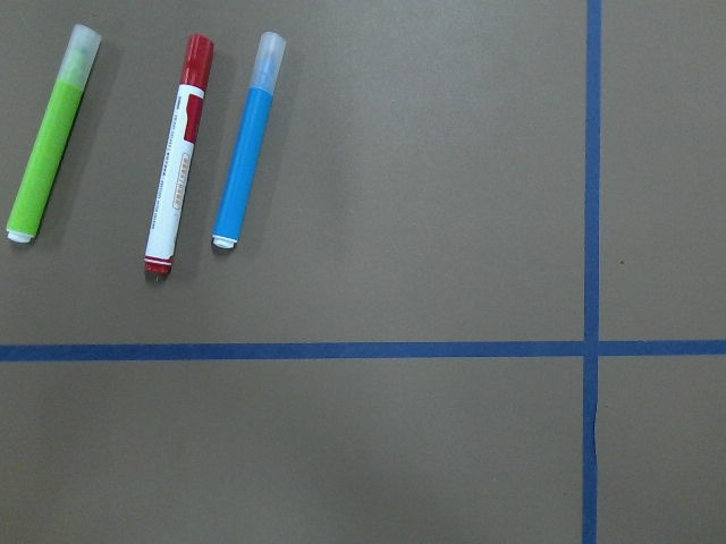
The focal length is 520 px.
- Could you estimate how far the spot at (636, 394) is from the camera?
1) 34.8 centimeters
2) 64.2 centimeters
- 1
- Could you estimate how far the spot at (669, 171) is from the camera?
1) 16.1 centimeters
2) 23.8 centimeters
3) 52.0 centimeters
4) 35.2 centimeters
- 4
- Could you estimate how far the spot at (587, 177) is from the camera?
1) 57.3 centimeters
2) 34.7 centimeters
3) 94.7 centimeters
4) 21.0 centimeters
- 2
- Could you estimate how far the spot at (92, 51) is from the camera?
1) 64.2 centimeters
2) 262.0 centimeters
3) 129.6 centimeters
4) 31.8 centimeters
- 4
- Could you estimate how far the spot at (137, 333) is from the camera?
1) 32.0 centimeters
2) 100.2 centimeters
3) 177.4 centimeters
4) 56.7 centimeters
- 1
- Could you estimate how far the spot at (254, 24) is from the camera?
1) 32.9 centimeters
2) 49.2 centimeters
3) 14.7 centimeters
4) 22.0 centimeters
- 1
